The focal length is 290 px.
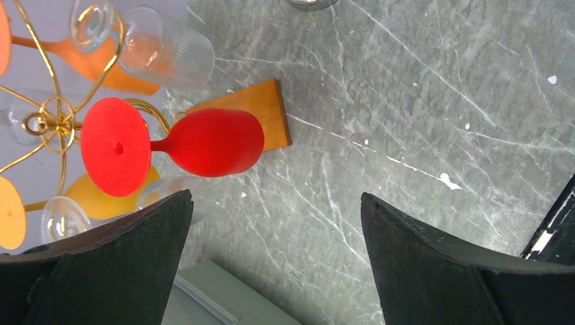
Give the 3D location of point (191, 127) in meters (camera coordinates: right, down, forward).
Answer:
(-0.094, -0.036, 0.288)

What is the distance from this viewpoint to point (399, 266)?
98mm

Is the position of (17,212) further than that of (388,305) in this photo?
Yes

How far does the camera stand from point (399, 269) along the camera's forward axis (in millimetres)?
99

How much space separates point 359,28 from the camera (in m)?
0.461

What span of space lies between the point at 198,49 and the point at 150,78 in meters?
0.056

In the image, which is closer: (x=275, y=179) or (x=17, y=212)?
(x=17, y=212)

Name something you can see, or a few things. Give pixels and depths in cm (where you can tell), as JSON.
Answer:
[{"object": "red glass", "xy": [210, 142]}, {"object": "gold rack", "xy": [51, 122], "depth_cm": 27.8}]

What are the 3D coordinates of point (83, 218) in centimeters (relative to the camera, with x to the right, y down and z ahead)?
(-17.0, 4.5, 24.3)

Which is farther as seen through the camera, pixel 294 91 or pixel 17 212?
pixel 294 91

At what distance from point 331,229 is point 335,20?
352 millimetres

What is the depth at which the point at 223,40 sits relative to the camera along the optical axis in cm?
57.1

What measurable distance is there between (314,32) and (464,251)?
48.4cm

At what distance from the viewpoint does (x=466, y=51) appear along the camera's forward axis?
0.403 meters

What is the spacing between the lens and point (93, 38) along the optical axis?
23.1 cm

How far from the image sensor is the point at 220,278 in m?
0.574

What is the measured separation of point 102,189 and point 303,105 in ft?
1.164

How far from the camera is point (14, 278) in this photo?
0.175 ft
